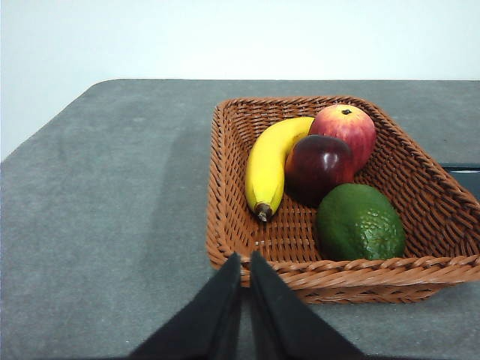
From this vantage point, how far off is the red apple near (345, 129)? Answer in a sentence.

The distance between the lens and the red apple near (345, 129) is 33.6 cm.

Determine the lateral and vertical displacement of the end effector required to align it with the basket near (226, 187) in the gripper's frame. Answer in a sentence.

The in-plane displacement from the gripper axis to the basket near (226, 187) amounts to 1.6 cm to the left and 2.6 cm down.

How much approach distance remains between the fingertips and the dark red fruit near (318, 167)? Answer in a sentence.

The axial distance from the jaws to the dark red fruit near (318, 167) is 18.1 cm.

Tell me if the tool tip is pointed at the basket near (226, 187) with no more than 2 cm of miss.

no

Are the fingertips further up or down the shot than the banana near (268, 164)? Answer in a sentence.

In the shot, the fingertips appear further down.

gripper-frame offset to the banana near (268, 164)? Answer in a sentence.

The TCP reaches the banana near (268, 164) after a tool-frame translation of 2.0 cm to the right, 2.7 cm down and 19.9 cm forward.

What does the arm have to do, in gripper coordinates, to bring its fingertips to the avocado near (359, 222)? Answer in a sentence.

In the end effector's own frame, reaching the avocado near (359, 222) takes a move of 7.7 cm to the right, 3.8 cm down and 10.3 cm forward.

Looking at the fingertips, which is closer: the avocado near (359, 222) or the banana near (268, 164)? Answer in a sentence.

Between the avocado near (359, 222) and the banana near (268, 164), the closer to the fingers is the avocado.

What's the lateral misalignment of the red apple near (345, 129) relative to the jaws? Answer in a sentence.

The left/right gap between the gripper fingers and the red apple near (345, 129) measures 9.7 cm to the right.

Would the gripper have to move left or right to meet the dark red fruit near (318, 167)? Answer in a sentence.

With the gripper as reference, the dark red fruit near (318, 167) sits to the right.

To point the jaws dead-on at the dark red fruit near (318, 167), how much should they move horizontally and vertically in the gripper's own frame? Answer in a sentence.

The alignment correction needed for the dark red fruit near (318, 167) in the gripper's own frame is 6.3 cm to the right and 2.4 cm down.

